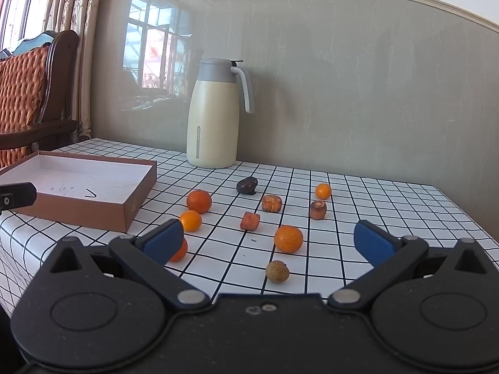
(1) Set the gripper width for the small brown fruit located at x=277, y=271: how wide is it?
Solution: 26 mm
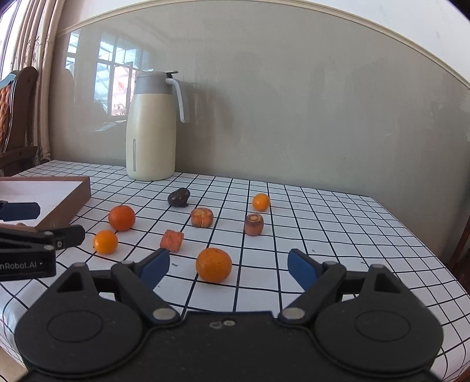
(2) Set the gripper width for the small orange fruit located at x=213, y=261: how wide is it?
Solution: 38 mm
